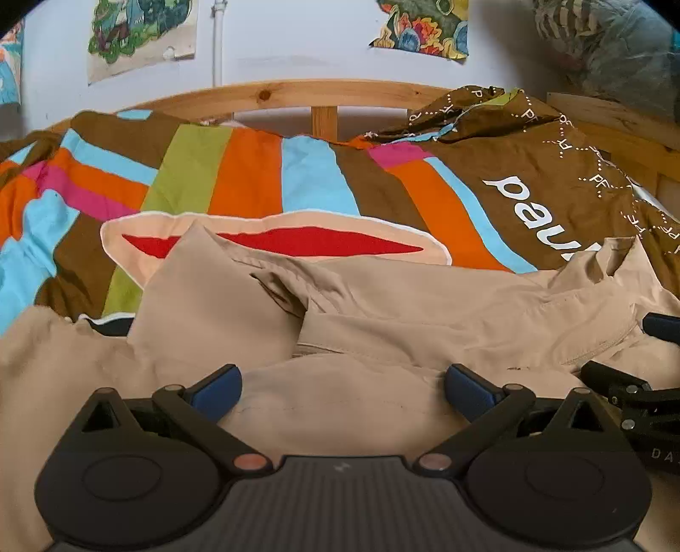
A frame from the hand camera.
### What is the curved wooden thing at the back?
a bed frame

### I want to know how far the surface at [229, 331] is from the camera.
168 millimeters

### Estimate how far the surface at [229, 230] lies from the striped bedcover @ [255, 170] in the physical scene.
141 millimeters

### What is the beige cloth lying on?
a colourful striped cover

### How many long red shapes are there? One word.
one

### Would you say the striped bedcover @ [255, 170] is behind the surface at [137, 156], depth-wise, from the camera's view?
yes

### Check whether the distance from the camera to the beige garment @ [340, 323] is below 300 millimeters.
yes

